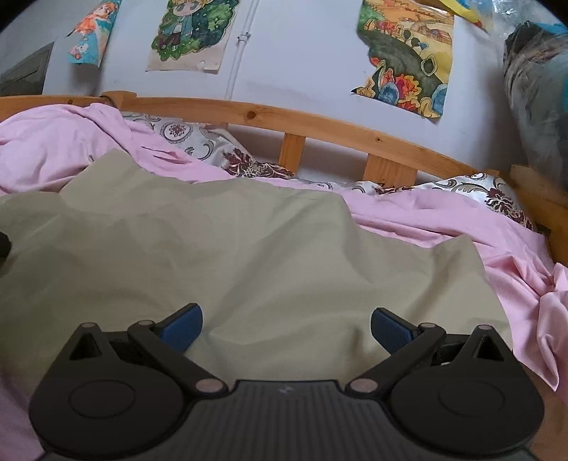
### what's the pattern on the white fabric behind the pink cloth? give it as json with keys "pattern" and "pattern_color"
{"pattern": "floral", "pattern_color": "dark brown"}

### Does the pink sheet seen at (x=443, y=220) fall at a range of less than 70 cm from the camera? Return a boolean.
True

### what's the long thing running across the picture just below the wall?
it's a wooden rail, like the frame or headboard of a bed or sofa.

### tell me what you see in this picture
a greenish-tan cloth is draped over something on a piece of wooden furniture with pink fabric and patterned cushions, with colorful pictures on the wall behind and black gripper parts with blue pads in front.

